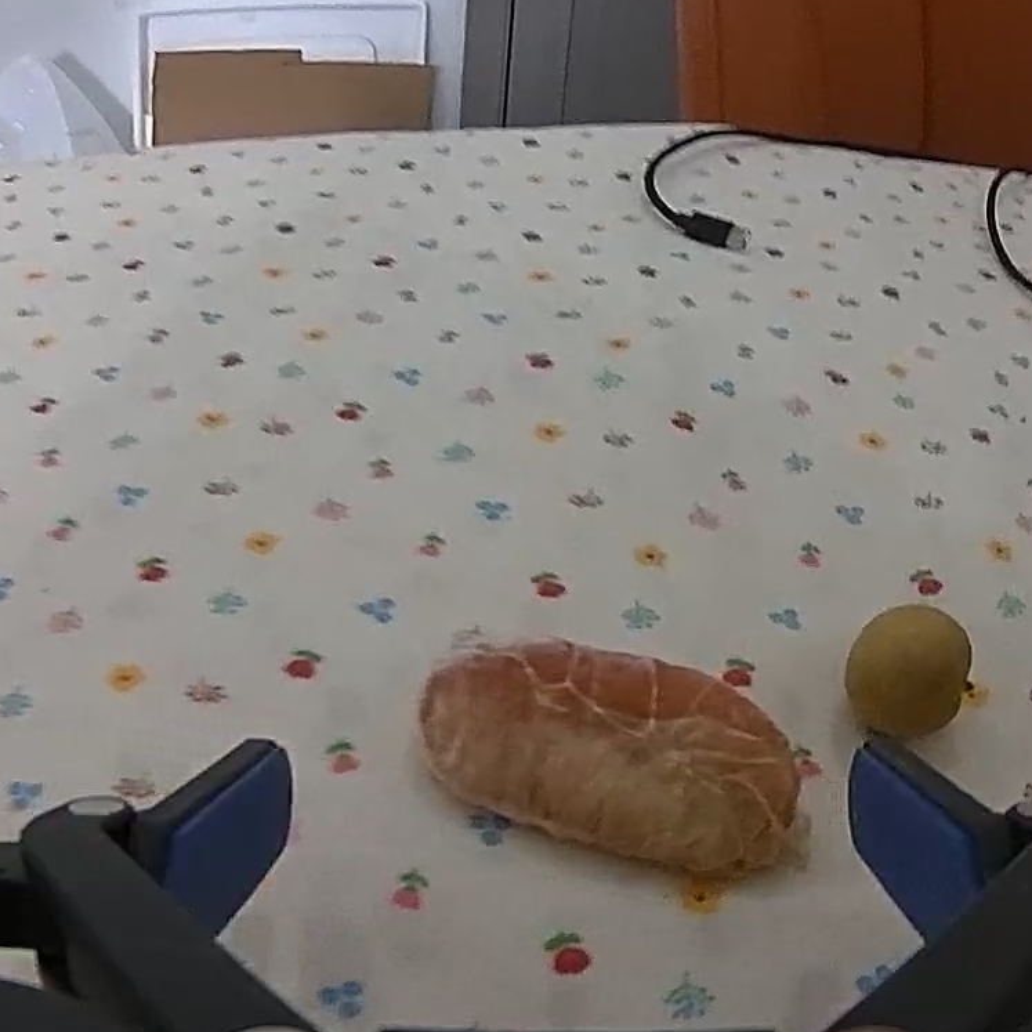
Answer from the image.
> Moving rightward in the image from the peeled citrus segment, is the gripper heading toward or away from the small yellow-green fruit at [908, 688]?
toward
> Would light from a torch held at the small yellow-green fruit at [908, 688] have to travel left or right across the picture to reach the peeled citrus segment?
left
